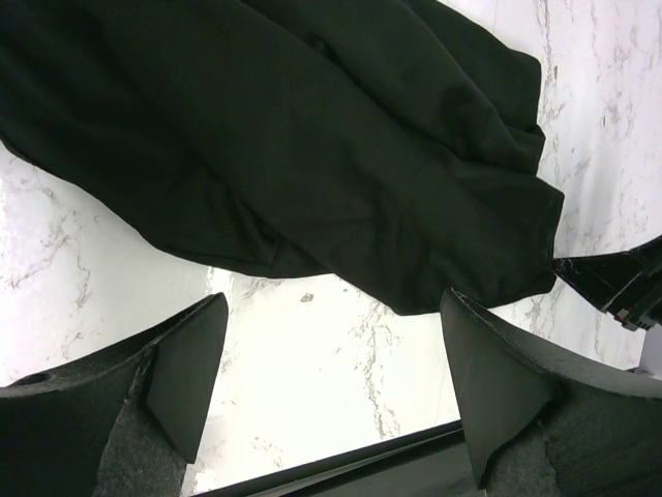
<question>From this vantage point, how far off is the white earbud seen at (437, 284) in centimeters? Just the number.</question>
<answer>No white earbud in this image.</answer>
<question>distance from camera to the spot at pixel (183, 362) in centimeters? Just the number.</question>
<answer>10.6</answer>
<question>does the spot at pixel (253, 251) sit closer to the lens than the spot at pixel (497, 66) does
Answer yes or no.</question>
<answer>Yes.</answer>
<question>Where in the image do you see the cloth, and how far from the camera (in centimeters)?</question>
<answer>(311, 155), 26.5 centimeters</answer>
